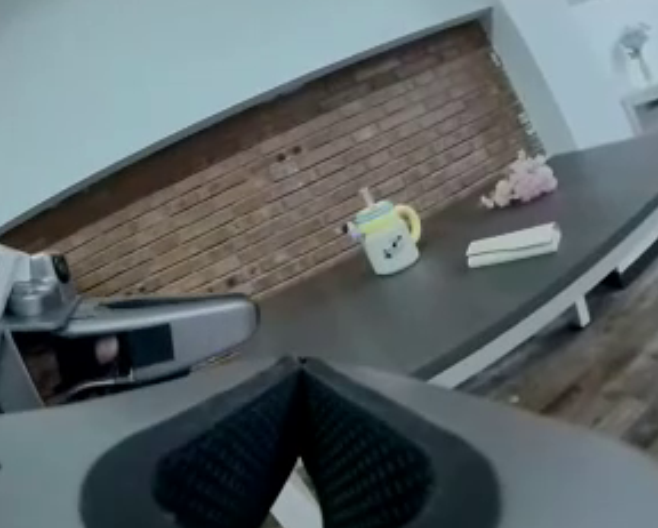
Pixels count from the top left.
- I need to know: is point (x=209, y=12) over 2200 mm from the camera? Yes or no?
- No.
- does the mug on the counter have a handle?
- Yes, a yellow one
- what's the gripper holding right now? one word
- Nothing
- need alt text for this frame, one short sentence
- A wrist camera view of a dark curved counter with a mug, a white case-like object and pink flowers near a brick wall.
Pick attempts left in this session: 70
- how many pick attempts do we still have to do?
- There are 70 pick attempts left.
